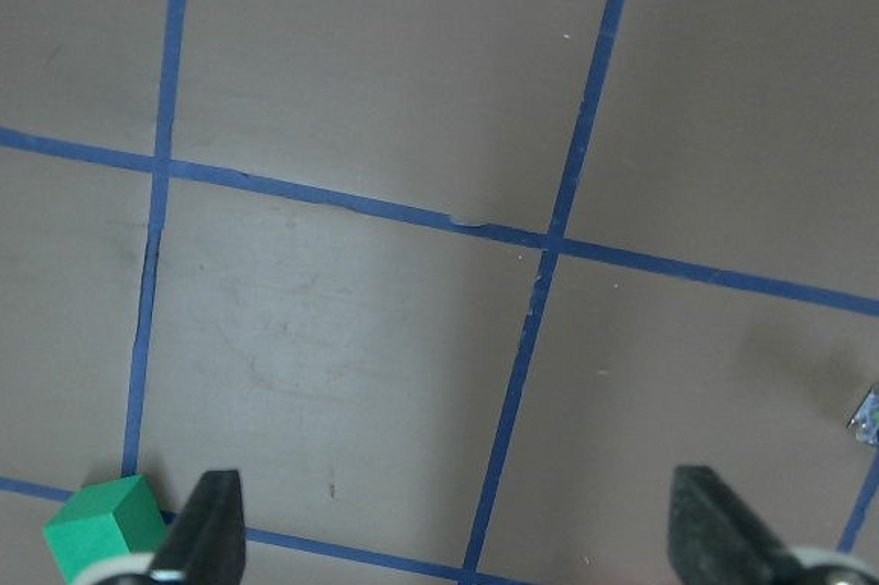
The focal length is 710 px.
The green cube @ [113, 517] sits 34.7 centimetres from the gripper's fingertips.
